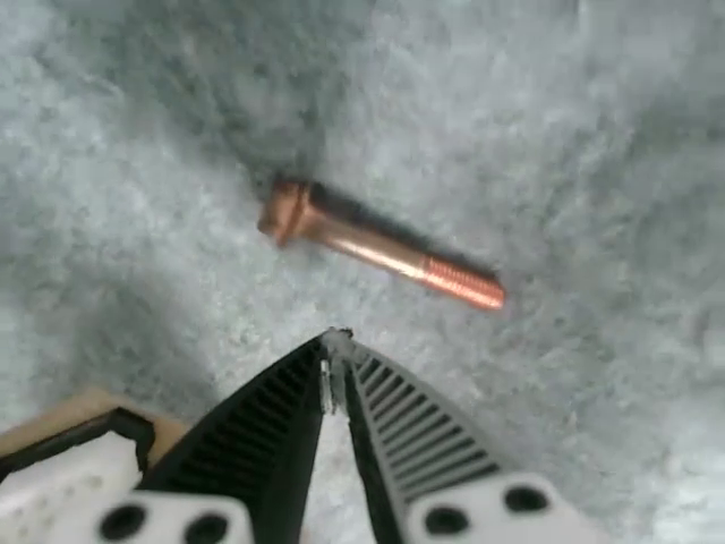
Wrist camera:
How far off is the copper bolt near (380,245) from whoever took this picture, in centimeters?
Roughly 13.8 cm.
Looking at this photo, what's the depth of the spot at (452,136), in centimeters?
About 13.4 cm from the camera.
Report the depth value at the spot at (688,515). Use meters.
The camera is 0.183 m from the spot at (688,515).
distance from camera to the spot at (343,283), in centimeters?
It's roughly 15.0 cm from the lens.
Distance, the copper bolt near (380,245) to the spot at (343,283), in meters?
About 0.019 m.
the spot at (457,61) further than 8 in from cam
no
